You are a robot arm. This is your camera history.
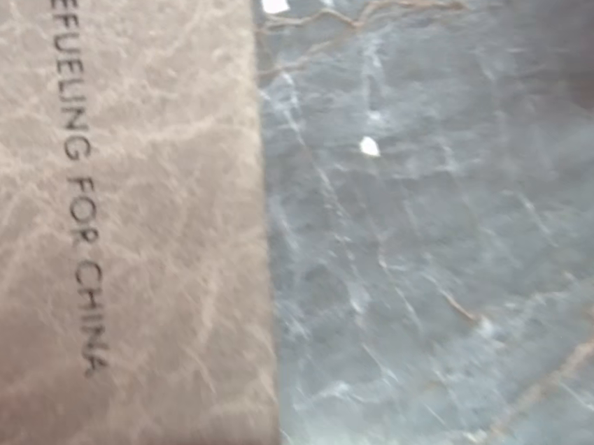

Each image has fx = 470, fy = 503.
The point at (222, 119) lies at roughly 3.5 in from the camera.
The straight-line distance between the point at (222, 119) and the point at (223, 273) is 1.0 in.
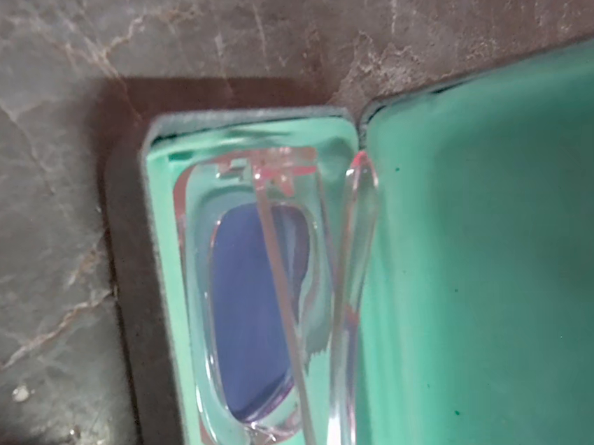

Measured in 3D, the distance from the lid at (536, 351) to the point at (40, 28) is 4.6 in.
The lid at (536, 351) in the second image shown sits 4.5 in from the camera.
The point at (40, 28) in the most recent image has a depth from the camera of 3.3 in.
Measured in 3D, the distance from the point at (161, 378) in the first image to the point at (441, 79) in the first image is 4.4 in.
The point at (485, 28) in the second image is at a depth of 9.0 in.
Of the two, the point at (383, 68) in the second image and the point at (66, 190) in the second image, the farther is the point at (383, 68) in the second image.
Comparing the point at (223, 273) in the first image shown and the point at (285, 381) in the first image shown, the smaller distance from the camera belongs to the point at (223, 273) in the first image shown.
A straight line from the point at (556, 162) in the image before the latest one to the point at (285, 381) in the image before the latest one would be 3.7 in long.
